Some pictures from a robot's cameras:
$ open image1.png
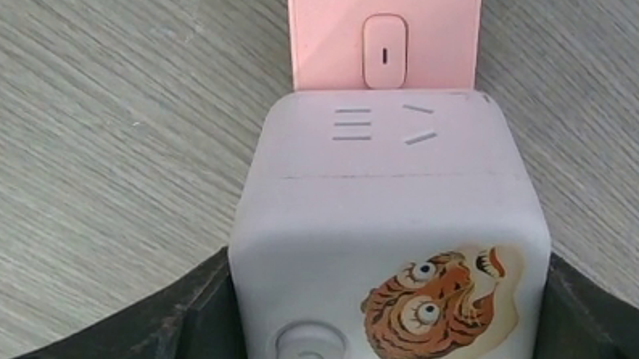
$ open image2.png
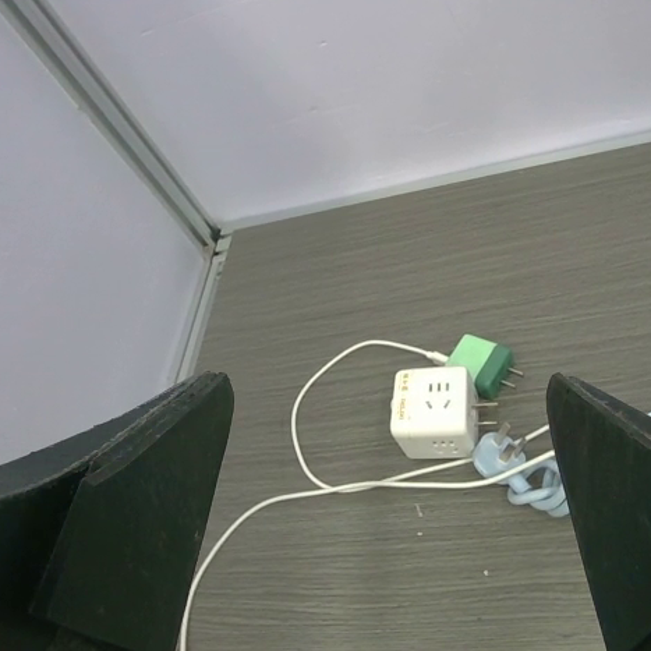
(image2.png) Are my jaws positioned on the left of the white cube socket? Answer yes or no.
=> yes
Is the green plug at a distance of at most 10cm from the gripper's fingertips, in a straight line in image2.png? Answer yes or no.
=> no
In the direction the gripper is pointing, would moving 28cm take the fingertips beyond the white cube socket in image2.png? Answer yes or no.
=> yes
